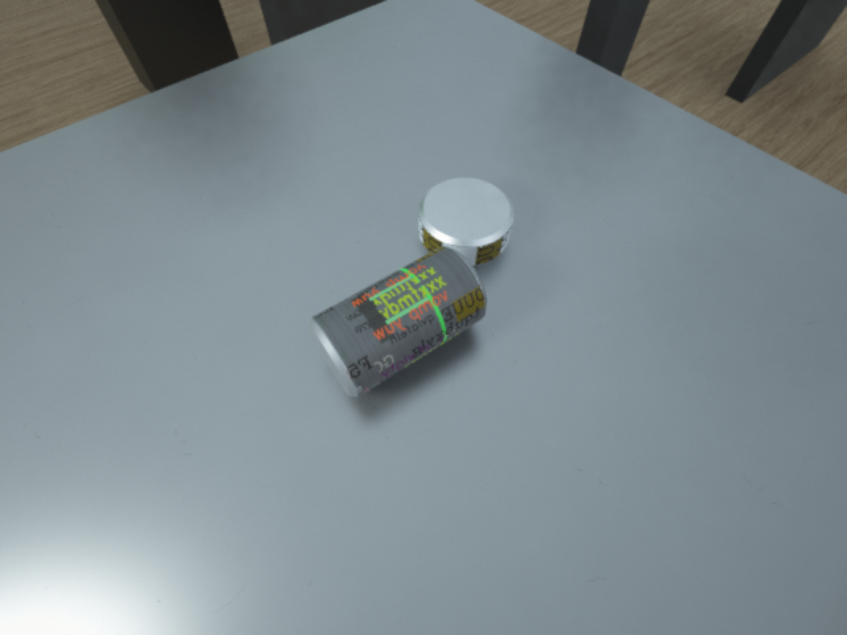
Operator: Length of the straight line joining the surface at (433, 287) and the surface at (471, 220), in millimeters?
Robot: 104
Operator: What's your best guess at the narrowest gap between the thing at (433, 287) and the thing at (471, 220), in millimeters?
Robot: 19
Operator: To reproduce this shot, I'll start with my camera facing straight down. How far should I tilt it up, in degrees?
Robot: 32
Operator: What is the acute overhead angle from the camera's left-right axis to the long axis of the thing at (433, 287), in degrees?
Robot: 35
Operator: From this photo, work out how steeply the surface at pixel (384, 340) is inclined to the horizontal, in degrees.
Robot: 41
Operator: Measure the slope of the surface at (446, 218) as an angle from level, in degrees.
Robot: 0
